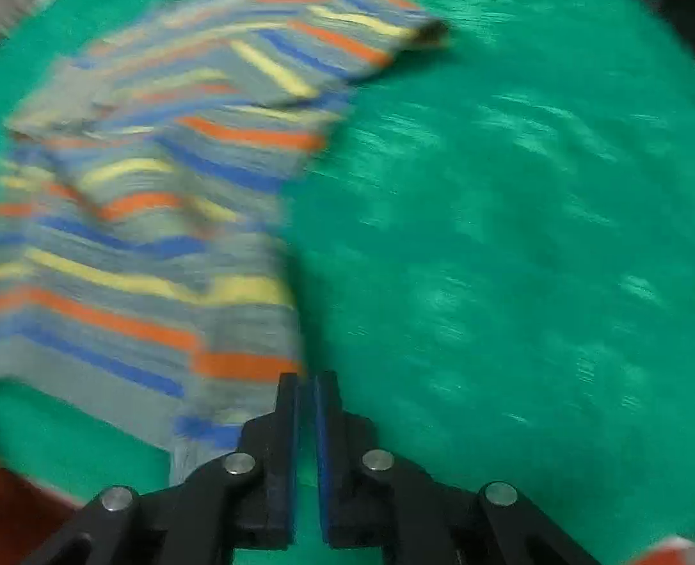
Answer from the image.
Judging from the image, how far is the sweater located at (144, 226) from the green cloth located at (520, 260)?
0.193 metres

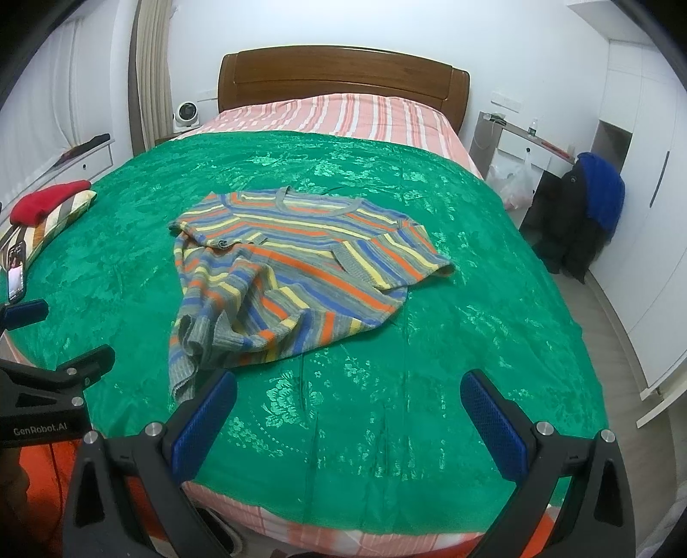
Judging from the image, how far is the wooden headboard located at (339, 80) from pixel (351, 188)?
1.388 metres

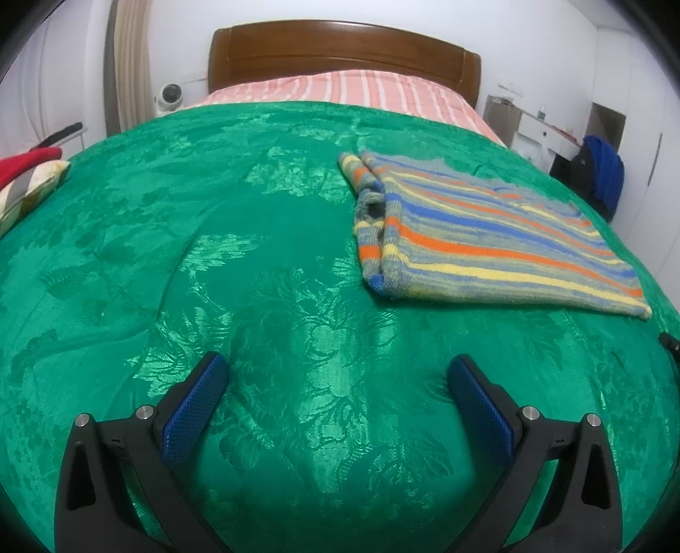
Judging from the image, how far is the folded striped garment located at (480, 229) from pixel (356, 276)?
0.105 metres

